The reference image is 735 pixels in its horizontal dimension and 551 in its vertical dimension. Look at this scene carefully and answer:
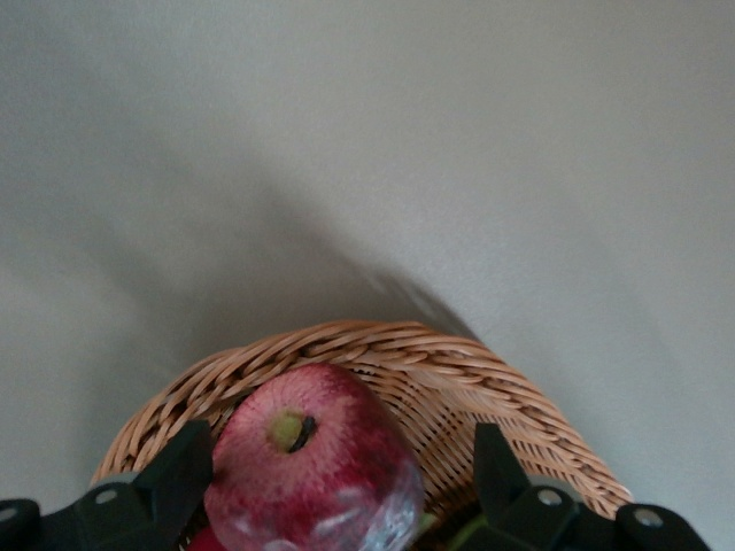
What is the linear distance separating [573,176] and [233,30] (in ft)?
0.63

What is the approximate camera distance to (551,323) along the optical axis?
271 mm

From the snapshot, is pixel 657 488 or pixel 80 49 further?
pixel 657 488

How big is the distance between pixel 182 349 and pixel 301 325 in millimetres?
65

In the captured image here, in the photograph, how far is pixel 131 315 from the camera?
0.752 ft

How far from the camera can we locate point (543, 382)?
28.1cm

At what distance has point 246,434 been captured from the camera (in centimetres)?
15.8

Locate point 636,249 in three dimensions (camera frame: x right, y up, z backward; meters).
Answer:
(0.160, 0.019, -0.267)

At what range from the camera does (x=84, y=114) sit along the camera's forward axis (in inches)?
7.97

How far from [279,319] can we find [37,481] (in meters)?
0.16

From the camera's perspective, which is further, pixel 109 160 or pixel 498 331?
pixel 498 331

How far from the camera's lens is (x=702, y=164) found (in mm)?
259

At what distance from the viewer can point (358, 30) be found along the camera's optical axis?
212 mm

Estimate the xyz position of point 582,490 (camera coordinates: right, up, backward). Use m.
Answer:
(0.112, -0.112, -0.234)

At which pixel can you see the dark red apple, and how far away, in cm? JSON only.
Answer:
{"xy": [310, 471], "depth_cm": 14.5}

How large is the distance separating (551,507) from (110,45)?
243 mm

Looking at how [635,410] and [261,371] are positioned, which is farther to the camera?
[635,410]

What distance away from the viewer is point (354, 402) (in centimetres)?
16.3
